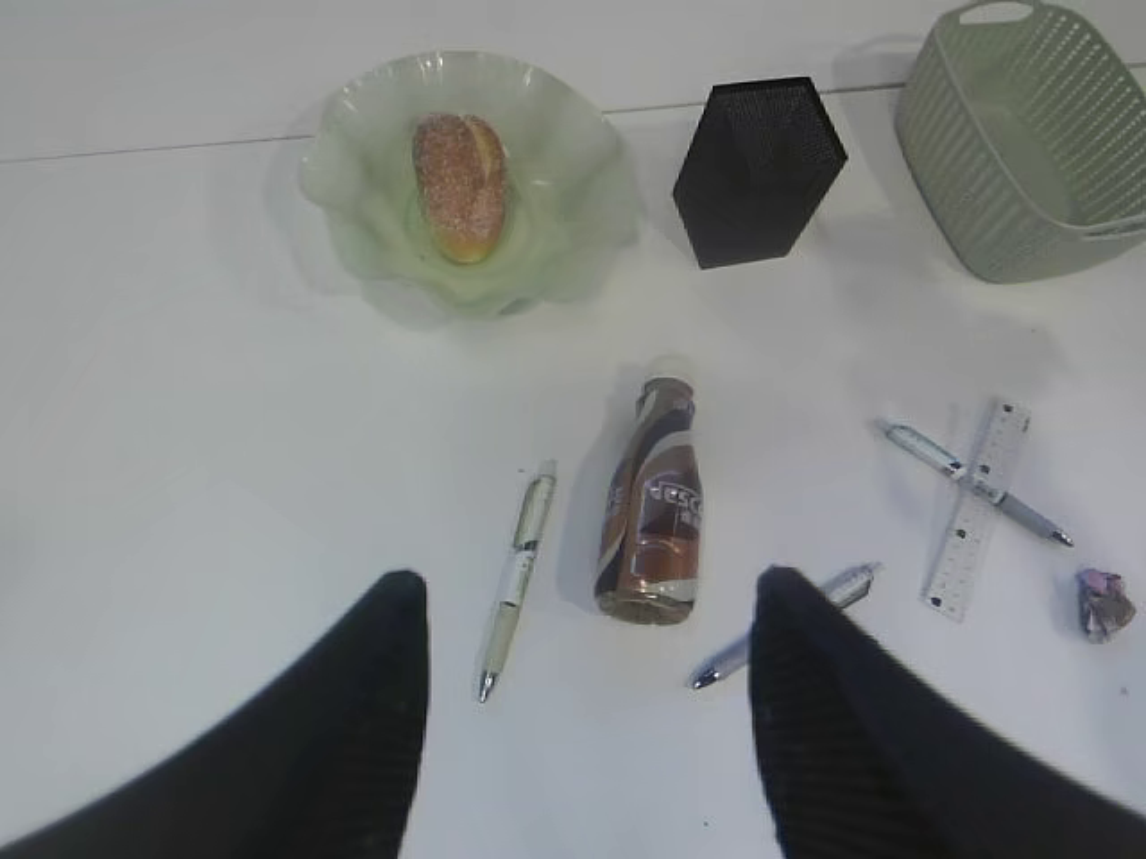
Determine whether the coffee bottle is narrower than 0.13 m.
yes
width check, the bread vs 0.09 m: is it wider
no
will need to grip the pale green plate, how wide is it
(in metres) Tell me briefly.
About 0.219 m, judging by the image.
